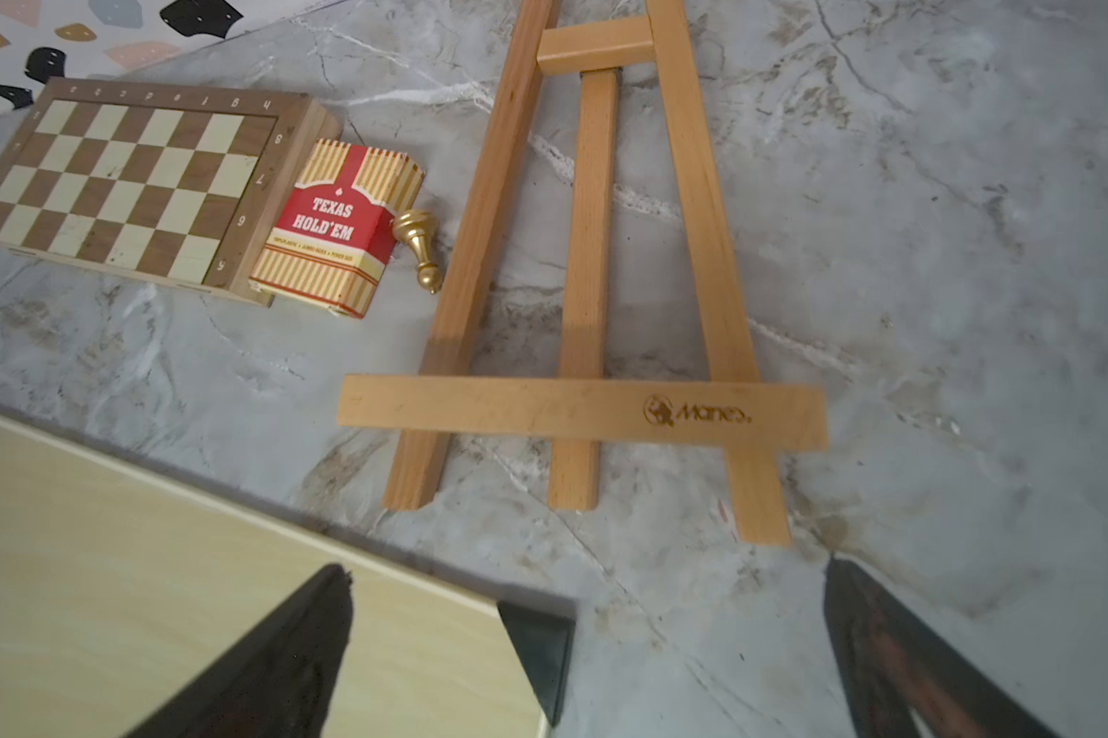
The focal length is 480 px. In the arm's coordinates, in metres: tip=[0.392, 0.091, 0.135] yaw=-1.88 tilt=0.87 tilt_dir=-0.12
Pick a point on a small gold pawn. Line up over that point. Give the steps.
Small gold pawn: pixel (417, 245)
Going straight down, the gripper lands at: (652, 554)
Gap right in the picture ≈ -0.119 m
Gap up in the picture ≈ 0.139 m
Picture right, in the arm's axes = (cos(yaw), sin(yaw)) = (cos(-1.88), sin(-1.88)) = (-0.304, -0.953)
Picture up, in the arm's axes = (-sin(yaw), cos(yaw)) = (0.953, -0.304)
Move = gap right × picture right + gap up × picture up = -0.119 × (-0.304, -0.953) + 0.139 × (0.953, -0.304) = (0.169, 0.071) m
Goal = tip + move = (0.392, 0.091) + (0.169, 0.071) = (0.561, 0.162) m
Distance to move = √(0.169² + 0.071²) = 0.183 m
Lined up before the move (within 0.02 m)? 0.183 ≥ 0.02, so no
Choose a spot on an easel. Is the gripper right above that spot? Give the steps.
Easel: pixel (585, 304)
Going straight down, the gripper lands at: (652, 554)
Gap right in the picture ≈ -0.026 m
Gap up in the picture ≈ 0.101 m
Picture right, in the arm's axes = (cos(yaw), sin(yaw)) = (cos(-1.88), sin(-1.88)) = (-0.304, -0.953)
Picture up, in the arm's axes = (-sin(yaw), cos(yaw)) = (0.953, -0.304)
Move = gap right × picture right + gap up × picture up = -0.026 × (-0.304, -0.953) + 0.101 × (0.953, -0.304) = (0.104, -0.006) m
Goal = tip + move = (0.392, 0.091) + (0.104, -0.006) = (0.496, 0.085) m
Distance to move = √(0.104² + (-0.006)²) = 0.104 m
Lined up (within 0.02 m)? 0.104 ≥ 0.02, so no
